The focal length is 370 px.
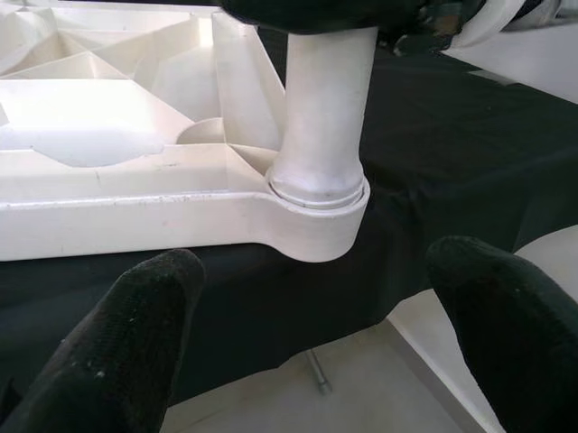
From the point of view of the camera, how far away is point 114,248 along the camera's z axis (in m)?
0.214

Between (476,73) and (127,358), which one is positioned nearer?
(127,358)

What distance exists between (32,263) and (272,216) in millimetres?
139

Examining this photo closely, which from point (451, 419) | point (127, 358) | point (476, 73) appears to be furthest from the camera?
point (451, 419)

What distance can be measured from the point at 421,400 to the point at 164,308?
36.40 inches

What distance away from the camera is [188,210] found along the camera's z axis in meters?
0.208

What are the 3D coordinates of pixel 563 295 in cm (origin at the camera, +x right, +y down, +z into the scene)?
(4.9, 1.4, 6.5)

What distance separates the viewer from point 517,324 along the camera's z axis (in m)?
0.067

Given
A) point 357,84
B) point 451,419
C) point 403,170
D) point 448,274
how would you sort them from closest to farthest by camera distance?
1. point 448,274
2. point 357,84
3. point 403,170
4. point 451,419

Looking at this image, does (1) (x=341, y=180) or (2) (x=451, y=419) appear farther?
(2) (x=451, y=419)

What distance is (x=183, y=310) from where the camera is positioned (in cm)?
8.0

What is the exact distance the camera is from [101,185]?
0.191 metres

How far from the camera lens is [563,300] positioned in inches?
2.50

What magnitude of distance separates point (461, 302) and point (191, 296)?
62 mm

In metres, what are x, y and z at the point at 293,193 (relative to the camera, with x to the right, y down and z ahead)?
(0.001, -0.014, 0.211)

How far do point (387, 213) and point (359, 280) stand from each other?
0.059m

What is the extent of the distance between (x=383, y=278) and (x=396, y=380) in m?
0.691

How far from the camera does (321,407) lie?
82.7 centimetres

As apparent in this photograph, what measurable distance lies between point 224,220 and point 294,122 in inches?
2.79

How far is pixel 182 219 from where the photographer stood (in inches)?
8.32

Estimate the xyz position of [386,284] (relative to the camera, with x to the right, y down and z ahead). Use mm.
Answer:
(79, 55, 304)

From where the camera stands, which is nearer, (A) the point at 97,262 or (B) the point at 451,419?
(A) the point at 97,262

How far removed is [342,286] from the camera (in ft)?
0.926
